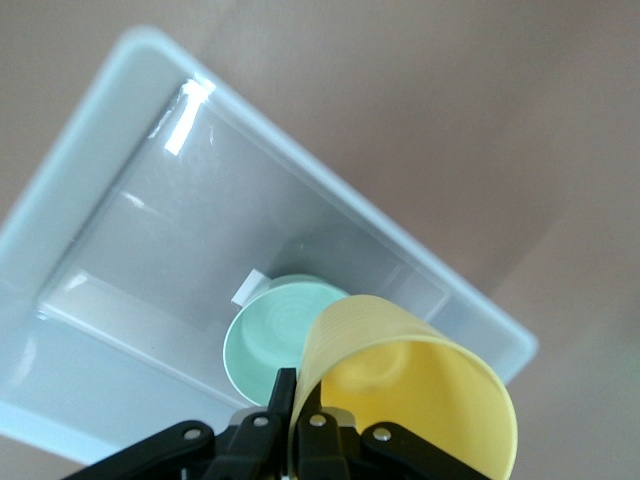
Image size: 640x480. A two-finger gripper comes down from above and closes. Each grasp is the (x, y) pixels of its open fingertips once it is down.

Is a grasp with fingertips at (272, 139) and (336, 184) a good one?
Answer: Yes

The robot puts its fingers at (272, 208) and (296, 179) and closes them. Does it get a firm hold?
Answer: No

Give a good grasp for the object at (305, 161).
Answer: [[294, 176], [318, 146]]

